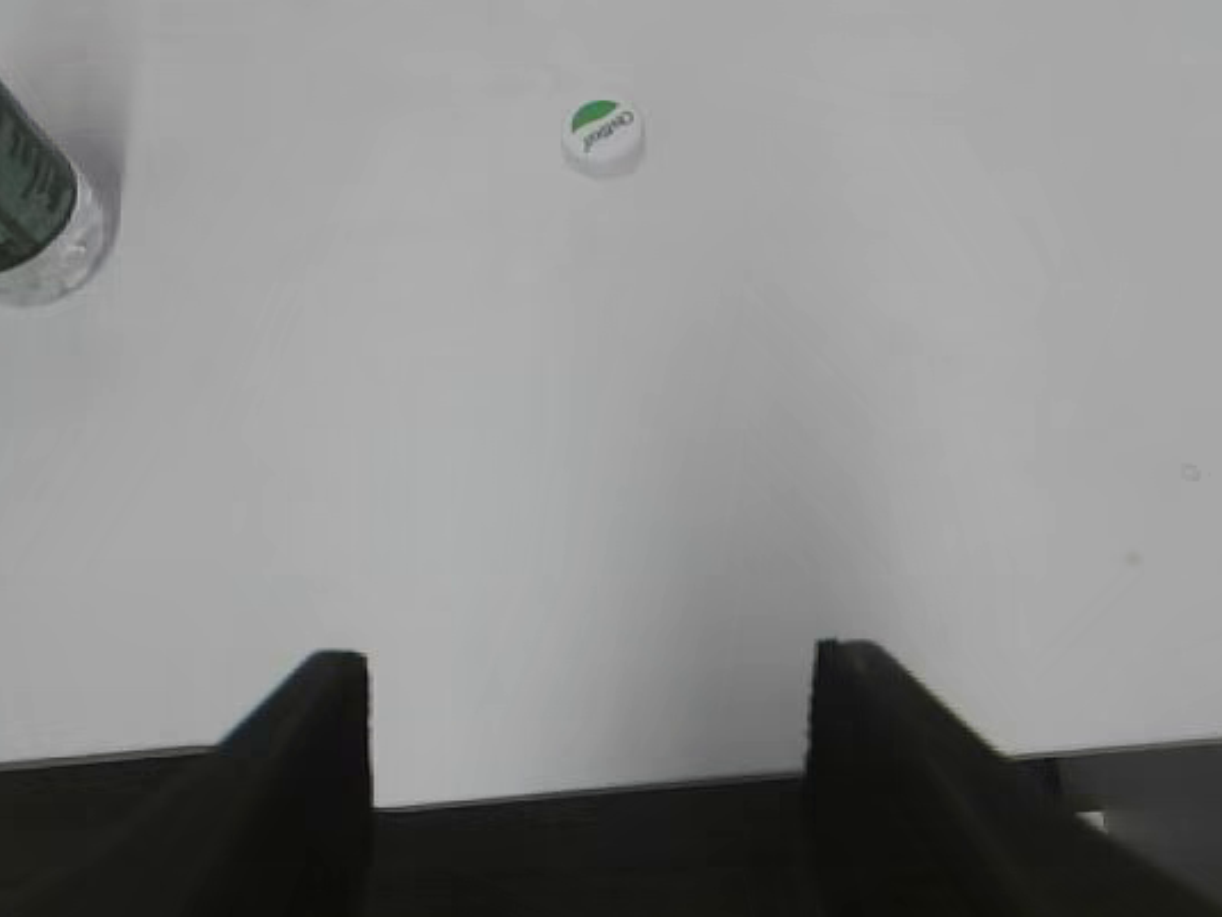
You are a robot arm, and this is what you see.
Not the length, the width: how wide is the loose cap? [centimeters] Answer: 3.1 cm
